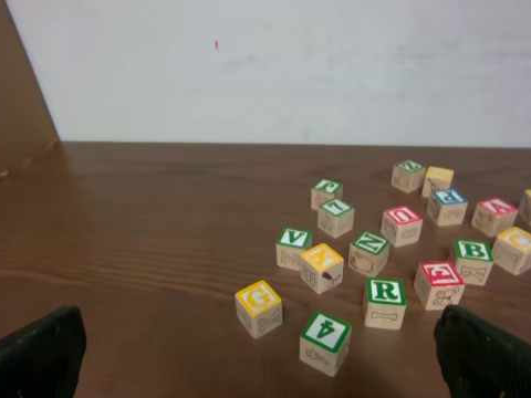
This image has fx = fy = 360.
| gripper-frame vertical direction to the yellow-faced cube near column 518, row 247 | down |
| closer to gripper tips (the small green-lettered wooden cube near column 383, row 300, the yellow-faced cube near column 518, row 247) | the small green-lettered wooden cube |
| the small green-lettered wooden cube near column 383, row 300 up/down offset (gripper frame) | down by 5.1 inches |
